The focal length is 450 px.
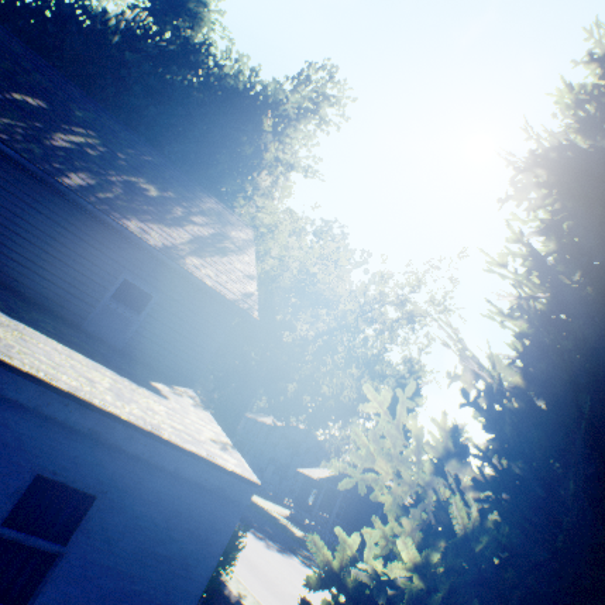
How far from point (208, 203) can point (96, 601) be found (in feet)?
43.0

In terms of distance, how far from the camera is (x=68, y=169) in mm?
11413

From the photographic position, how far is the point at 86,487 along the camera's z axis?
6664 millimetres

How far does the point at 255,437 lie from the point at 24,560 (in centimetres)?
6480

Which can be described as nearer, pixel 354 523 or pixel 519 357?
pixel 519 357

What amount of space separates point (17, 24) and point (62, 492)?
25.8 m

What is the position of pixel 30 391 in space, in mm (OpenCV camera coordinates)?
(-3415, 1085, 6302)

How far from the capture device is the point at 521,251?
717 centimetres

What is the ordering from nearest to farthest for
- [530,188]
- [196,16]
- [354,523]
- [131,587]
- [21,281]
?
[131,587] < [530,188] < [21,281] < [196,16] < [354,523]

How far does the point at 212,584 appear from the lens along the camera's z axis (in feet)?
40.6

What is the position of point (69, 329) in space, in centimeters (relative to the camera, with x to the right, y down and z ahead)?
(-483, 50, 1022)

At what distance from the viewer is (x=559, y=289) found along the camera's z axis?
248 inches

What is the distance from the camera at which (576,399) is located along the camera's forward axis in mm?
5214

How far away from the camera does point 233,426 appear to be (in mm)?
21072

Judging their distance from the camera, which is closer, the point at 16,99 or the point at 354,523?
the point at 16,99

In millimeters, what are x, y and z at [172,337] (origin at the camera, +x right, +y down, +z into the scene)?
(-3297, 848, 12304)

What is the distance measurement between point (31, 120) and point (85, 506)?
9673 millimetres

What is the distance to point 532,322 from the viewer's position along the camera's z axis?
6.28 meters

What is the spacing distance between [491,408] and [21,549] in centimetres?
645

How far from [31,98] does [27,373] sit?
1000cm

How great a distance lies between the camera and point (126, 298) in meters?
19.4

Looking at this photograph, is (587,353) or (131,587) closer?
(587,353)

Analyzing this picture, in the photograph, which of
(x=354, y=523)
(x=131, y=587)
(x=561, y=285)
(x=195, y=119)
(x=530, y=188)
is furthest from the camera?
(x=354, y=523)
